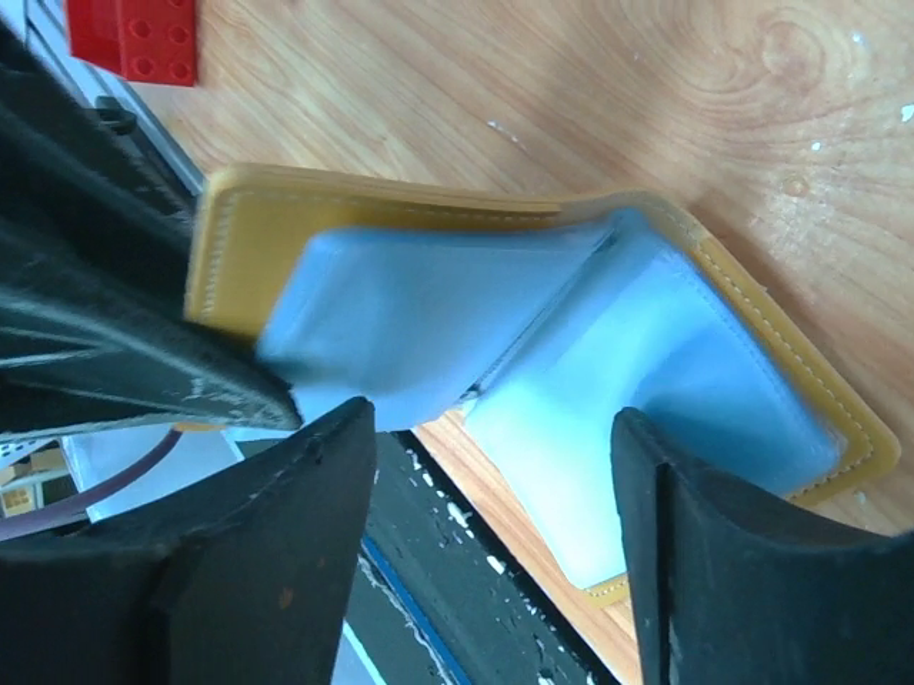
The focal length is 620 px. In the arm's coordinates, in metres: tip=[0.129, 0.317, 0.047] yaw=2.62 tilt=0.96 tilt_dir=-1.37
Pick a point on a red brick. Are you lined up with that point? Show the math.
Red brick: at (139, 27)
Going straight down, the gripper lands at: (544, 395)
Gap right in the picture ~ -0.235 m
Gap up in the picture ~ 0.132 m
Picture right, in the arm's axes = (cos(yaw), sin(yaw)) = (cos(2.62), sin(2.62)) = (-0.867, 0.498)
Picture up, in the arm's axes = (-sin(yaw), cos(yaw)) = (-0.498, -0.867)
Move = gap right * picture right + gap up * picture up = -0.235 * (-0.867, 0.498) + 0.132 * (-0.498, -0.867) = (0.138, -0.231) m
Goal = tip + move = (0.129, 0.317) + (0.138, -0.231) = (0.267, 0.086) m
Length of the move = sqrt(0.138**2 + (-0.231)**2) = 0.269 m
Lined up (within 0.02 m)? 0.269 >= 0.02, so no
